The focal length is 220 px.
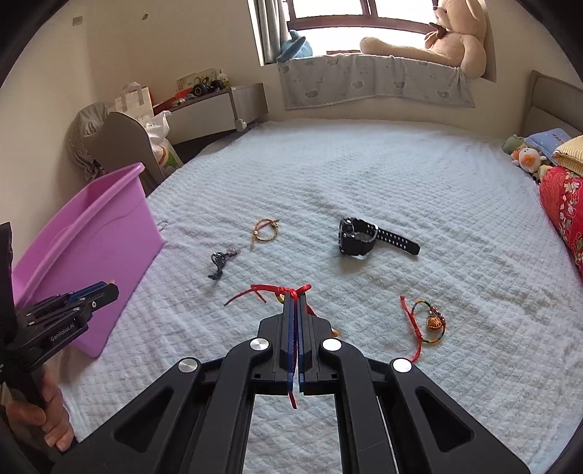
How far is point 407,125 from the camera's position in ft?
2.962

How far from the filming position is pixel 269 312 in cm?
28.9

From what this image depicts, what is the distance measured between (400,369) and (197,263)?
382 millimetres

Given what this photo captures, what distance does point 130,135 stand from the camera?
62.4cm

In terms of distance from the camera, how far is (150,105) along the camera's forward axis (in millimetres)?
788

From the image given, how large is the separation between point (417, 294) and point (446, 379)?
4.98 inches

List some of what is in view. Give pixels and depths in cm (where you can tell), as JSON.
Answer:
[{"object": "black watch", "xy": [355, 237], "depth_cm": 32.1}, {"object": "chair", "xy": [120, 142], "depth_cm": 64.2}, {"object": "red string bracelet", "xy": [271, 288]}, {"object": "orange braided bracelet", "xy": [266, 232]}, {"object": "red cord", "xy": [430, 321]}]

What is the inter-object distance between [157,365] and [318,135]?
93.8cm

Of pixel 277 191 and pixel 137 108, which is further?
pixel 137 108

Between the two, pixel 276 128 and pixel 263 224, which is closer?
pixel 263 224

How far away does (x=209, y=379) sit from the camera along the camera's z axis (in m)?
0.065

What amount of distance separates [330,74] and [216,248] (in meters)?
1.157

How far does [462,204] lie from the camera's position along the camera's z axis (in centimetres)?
40.3

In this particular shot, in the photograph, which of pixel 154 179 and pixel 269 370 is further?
pixel 154 179

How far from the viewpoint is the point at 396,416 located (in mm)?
51

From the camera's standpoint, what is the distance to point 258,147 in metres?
0.825

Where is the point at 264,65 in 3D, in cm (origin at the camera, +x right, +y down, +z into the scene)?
(-16.3, -106.7, 97.7)

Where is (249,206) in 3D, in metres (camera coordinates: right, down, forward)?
(-0.098, -0.095, 0.493)
